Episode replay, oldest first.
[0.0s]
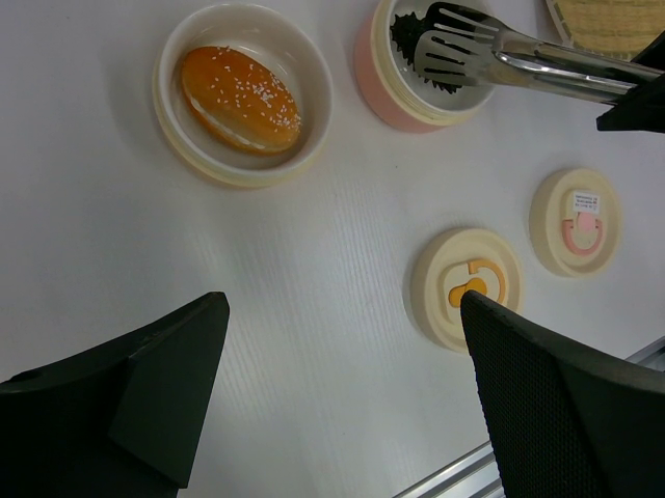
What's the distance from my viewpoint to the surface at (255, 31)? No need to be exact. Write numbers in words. twenty-seven centimetres
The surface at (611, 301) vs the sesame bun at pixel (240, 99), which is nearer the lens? the sesame bun at pixel (240, 99)
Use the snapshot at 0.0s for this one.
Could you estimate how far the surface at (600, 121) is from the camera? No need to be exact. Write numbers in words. twenty-nine centimetres
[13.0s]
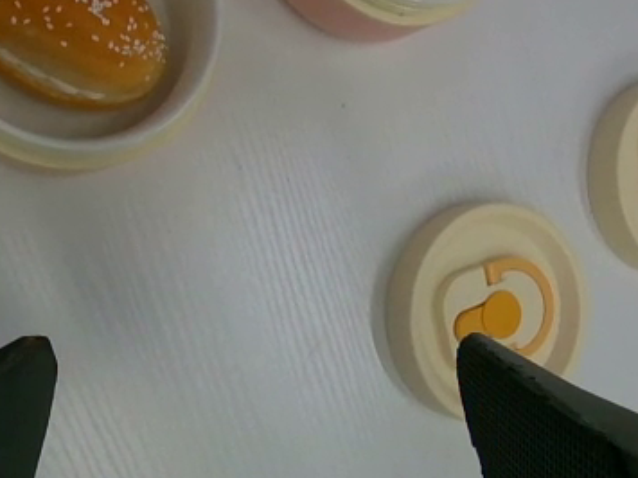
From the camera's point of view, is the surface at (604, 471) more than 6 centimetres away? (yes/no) yes
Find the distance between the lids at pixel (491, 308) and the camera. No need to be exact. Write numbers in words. thirty-six centimetres
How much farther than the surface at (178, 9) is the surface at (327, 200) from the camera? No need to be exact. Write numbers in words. seven centimetres
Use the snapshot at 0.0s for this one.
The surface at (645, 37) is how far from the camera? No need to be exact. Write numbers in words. forty-seven centimetres
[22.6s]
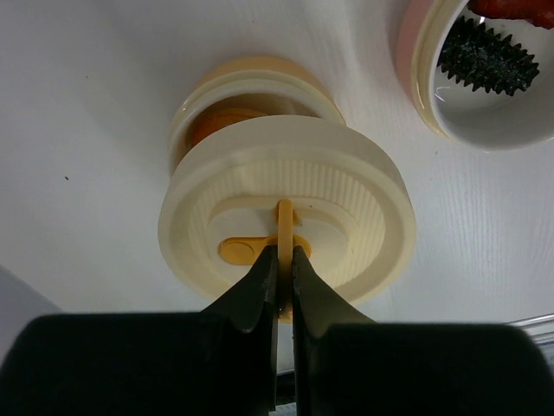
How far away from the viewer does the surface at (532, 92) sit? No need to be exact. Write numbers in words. twenty-one centimetres
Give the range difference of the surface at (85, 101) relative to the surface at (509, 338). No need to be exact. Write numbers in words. twenty centimetres
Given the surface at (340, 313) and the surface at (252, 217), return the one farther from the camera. the surface at (252, 217)
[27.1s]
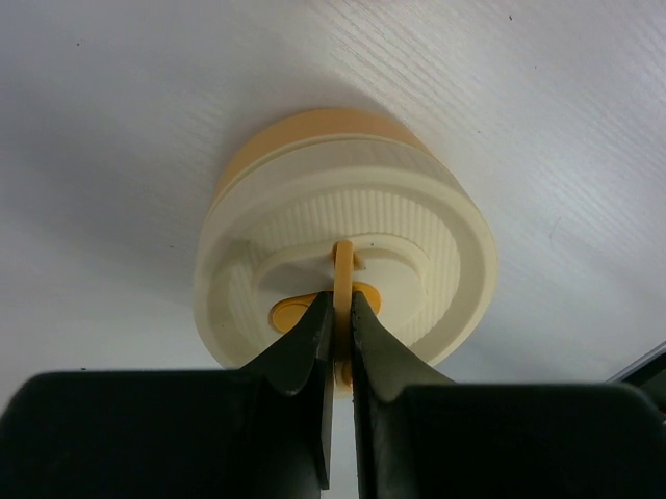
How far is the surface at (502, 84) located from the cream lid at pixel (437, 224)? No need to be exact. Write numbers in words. nine centimetres
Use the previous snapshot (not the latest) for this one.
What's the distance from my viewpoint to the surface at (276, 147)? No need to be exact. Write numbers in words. twelve centimetres
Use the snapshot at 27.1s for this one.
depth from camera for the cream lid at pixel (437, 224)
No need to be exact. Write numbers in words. thirteen centimetres
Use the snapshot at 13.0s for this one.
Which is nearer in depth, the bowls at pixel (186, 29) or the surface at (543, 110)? the bowls at pixel (186, 29)
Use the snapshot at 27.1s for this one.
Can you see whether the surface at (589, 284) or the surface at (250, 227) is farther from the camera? the surface at (589, 284)
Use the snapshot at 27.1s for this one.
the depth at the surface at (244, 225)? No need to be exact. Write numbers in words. thirteen centimetres
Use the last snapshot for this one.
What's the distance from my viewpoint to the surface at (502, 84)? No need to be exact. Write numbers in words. eighteen centimetres
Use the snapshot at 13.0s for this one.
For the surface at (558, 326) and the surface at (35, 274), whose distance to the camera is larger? the surface at (558, 326)
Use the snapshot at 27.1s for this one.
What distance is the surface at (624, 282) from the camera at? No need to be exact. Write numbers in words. twenty-seven centimetres
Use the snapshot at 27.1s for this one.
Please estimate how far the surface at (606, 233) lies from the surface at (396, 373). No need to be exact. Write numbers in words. twenty-two centimetres
